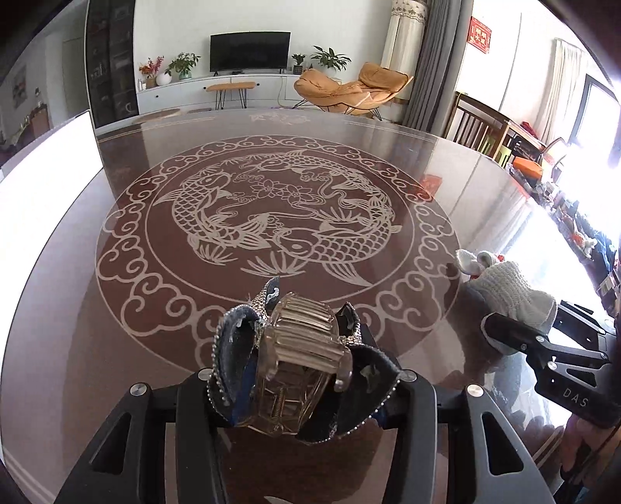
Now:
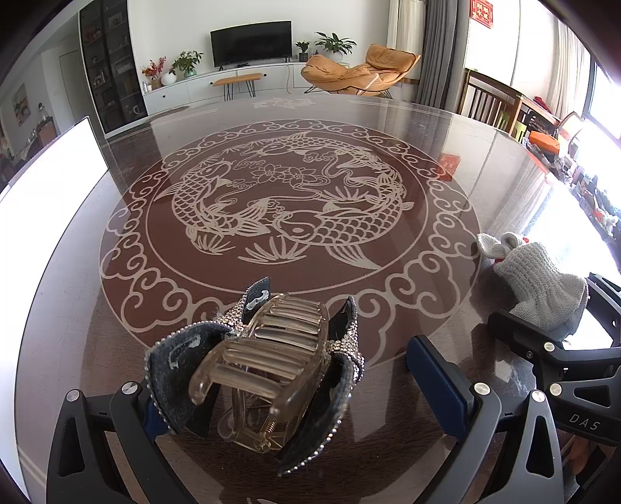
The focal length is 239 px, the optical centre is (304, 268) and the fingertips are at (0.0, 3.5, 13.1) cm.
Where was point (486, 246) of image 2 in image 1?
[463, 262]
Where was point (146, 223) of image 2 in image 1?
[145, 227]
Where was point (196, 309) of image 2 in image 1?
[200, 317]
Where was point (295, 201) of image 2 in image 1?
[294, 219]
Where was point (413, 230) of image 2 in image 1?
[400, 251]
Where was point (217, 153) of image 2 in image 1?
[216, 163]
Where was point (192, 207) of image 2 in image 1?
[193, 216]
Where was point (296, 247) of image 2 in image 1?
[296, 262]
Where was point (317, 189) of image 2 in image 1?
[314, 208]
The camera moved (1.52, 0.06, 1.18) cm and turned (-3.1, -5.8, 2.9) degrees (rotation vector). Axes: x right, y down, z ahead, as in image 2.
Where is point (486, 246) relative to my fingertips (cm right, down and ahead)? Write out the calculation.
Same point in image 1: (463, 262)
Lens distortion: too large to triangulate
Estimated depth ≈ 14.2 cm
Right of the camera ≈ 13.8 cm
Down from the camera ≈ -1.7 cm
Offset = (right, down, depth) − fingertips = (13.8, -1.7, 14.2) − (0.0, 3.5, 13.1) = (13.8, -5.2, 1.1) cm
If I closed now, would that point be between the fingertips? no
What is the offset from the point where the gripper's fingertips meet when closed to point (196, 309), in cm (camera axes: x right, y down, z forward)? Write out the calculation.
Same point in image 1: (200, 317)
Lens distortion: small
With the camera's turn undone = (200, 317) rotated by (3.1, 5.8, -2.9) degrees = (231, 306)
Shift in x = 231 − 196 = 35 px
Pixels from centre = 231 − 304 = -73 px
Depth = (focal length × move right − pixels from centre × move ahead) / shift = (239 × 1.52 − (-73) × 1.18) / 35 = (363.28 − (-86.14)) / 35 = 449.42 / 35 = 12.8 cm
Right of the camera ≈ -6.3 cm
Down from the camera ≈ 2.4 cm
Offset = (right, down, depth) − fingertips = (-6.3, 2.4, 12.8) − (0.0, 3.5, 13.1) = (-6.3, -1.1, -0.3) cm
If I closed now, would that point be between the fingertips? no
